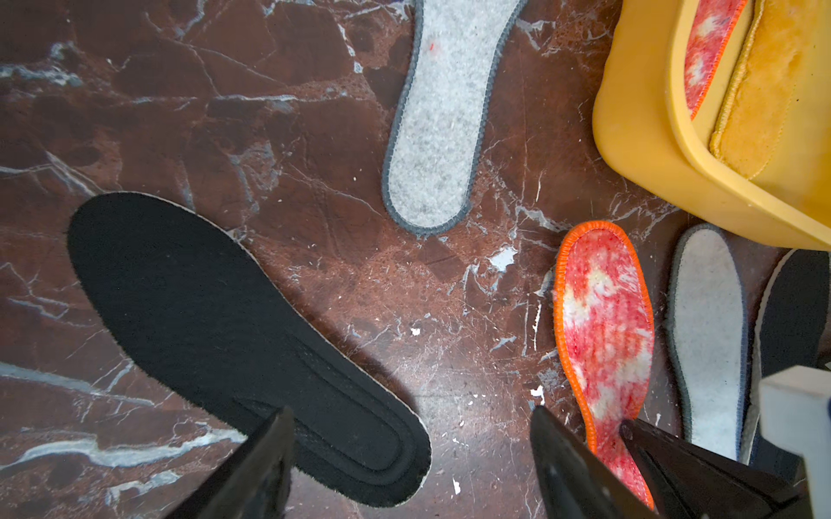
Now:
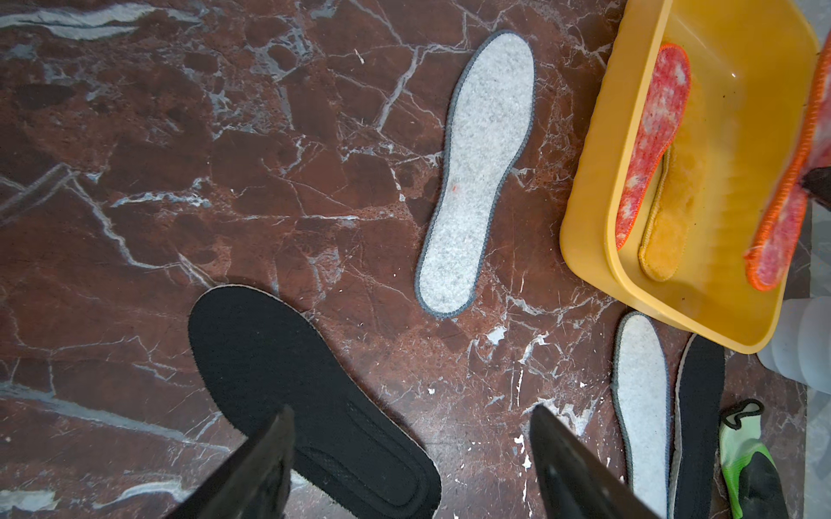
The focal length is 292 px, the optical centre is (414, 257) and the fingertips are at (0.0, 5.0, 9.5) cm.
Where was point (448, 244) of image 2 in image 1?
[427, 130]
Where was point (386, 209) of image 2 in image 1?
[336, 85]
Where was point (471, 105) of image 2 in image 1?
out of view
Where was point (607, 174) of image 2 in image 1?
out of view
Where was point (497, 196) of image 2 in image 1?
[497, 58]
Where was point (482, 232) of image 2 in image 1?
[477, 112]
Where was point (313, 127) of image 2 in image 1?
out of view
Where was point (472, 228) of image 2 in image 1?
[462, 107]
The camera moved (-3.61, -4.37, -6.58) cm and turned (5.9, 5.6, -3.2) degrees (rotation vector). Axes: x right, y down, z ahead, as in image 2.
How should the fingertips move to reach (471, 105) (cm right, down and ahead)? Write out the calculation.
Match in image 1: out of view, so can't triangulate
Depth ~ 26.4 cm
Right of the camera ~ 5.2 cm
Down from the camera ~ -13.0 cm
From the fingertips = (right, down, depth) - fingertips = (5.2, -13.0, 26.4) - (0.0, 5.0, 9.5) = (5.2, -18.0, 16.9) cm
Between the fingers? no
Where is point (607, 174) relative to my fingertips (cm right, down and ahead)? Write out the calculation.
Match in image 1: out of view, so can't triangulate
Depth ~ 24.3 cm
Right of the camera ~ 16.2 cm
Down from the camera ~ -6.5 cm
From the fingertips = (right, down, depth) - fingertips = (16.2, -6.5, 24.3) - (0.0, 5.0, 9.5) = (16.2, -11.5, 14.8) cm
Between the fingers? no
